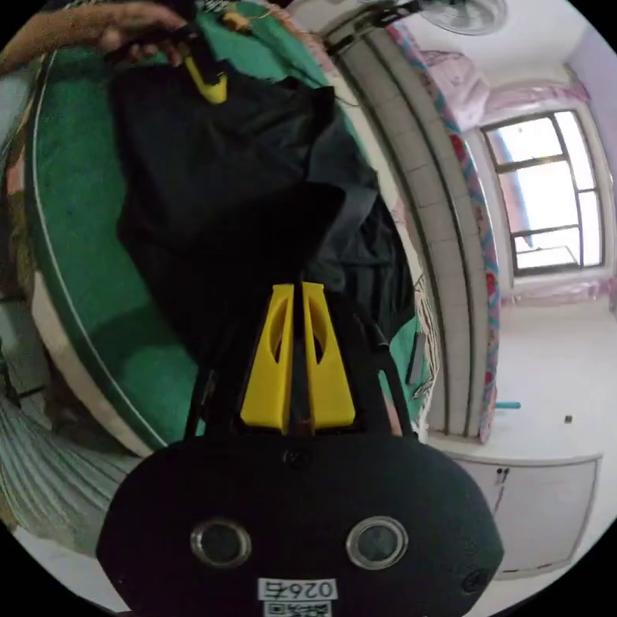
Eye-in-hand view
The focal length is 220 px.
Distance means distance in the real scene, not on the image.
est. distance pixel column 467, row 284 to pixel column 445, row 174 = 702 mm
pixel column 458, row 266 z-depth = 1194 mm
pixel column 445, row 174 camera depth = 945 mm
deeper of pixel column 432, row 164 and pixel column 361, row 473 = pixel column 432, row 164
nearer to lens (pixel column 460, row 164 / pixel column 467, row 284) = pixel column 460, row 164
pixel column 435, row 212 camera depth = 1112 mm
